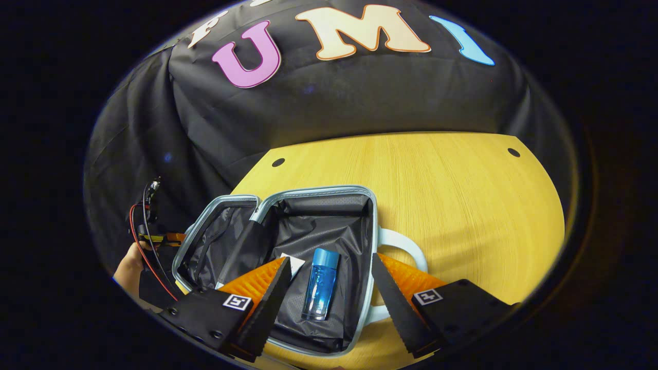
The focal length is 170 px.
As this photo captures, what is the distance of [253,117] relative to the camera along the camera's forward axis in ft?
1.832

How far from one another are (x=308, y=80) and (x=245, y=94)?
0.258 m

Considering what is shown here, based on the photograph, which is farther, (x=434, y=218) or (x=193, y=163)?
(x=193, y=163)

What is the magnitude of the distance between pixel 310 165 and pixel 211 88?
0.599 m

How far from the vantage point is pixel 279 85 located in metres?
0.445

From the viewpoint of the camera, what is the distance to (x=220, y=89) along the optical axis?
1.436 ft

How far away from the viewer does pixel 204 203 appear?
0.716 m

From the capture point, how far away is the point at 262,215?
32.0 centimetres

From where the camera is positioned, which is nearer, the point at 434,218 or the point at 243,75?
the point at 434,218

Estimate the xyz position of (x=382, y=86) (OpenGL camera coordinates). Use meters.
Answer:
(0.173, 0.379, -0.413)

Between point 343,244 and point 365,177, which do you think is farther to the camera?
point 365,177

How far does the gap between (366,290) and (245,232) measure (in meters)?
0.242

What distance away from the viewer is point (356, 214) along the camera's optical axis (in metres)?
0.304

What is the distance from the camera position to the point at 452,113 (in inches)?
16.37

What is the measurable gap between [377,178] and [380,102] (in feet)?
1.021

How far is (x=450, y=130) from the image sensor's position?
1.555 ft

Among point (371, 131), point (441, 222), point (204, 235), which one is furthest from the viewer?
point (371, 131)

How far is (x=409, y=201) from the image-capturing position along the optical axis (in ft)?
1.069

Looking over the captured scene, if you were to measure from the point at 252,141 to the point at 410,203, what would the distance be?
682 millimetres

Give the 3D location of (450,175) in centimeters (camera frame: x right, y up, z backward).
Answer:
(31.3, 4.1, -34.1)

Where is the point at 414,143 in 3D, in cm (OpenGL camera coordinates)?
(28.5, 17.5, -47.8)

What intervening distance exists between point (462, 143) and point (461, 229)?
38.7 centimetres

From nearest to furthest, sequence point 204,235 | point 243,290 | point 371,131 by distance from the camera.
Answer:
point 243,290, point 204,235, point 371,131
